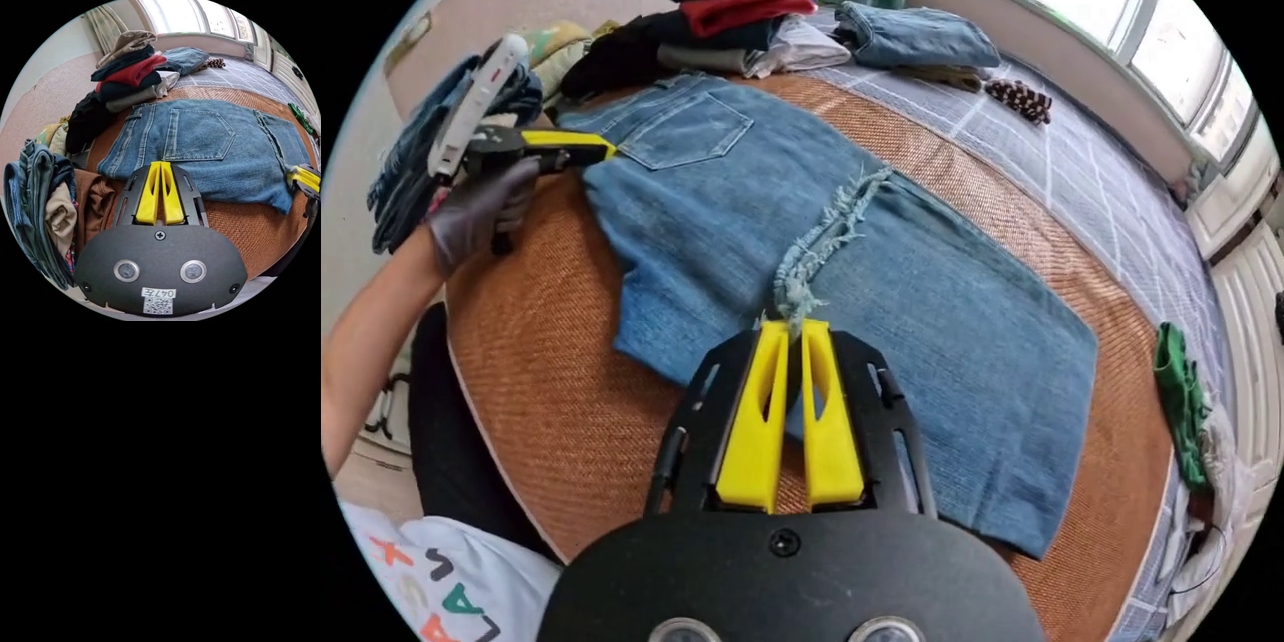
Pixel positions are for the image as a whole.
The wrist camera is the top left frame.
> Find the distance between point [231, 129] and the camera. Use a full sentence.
The photo places point [231, 129] at a depth of 226 mm.
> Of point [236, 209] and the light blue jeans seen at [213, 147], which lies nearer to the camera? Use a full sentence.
Of point [236, 209] and the light blue jeans seen at [213, 147], nearest the camera position is point [236, 209].
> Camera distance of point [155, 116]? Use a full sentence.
Point [155, 116] sits 291 mm from the camera.
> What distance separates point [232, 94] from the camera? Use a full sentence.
The estimated depth of point [232, 94] from the camera is 316 mm.
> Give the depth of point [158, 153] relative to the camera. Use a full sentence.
In camera coordinates, point [158, 153] has a depth of 233 mm.
